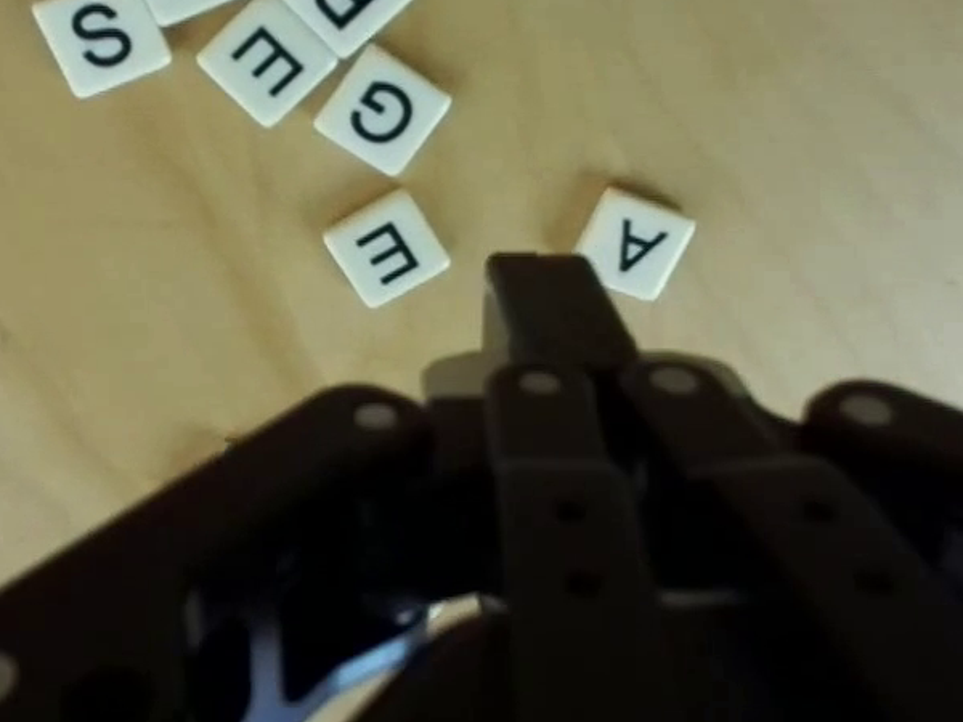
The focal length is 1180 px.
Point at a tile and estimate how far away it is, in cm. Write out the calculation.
Pixel: (641, 244)
Edges: (588, 223), (676, 267)
Size in pixels = sqrt((676 - 588)**2 + (267 - 223)**2) = 98 px
Real size ~ 2.0 cm
Depth = focal length * real size / size in pixels = 1180 * 2.0 / 98 = 24.1 cm
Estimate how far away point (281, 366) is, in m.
0.24
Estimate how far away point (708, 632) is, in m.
0.09
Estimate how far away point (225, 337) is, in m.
0.23
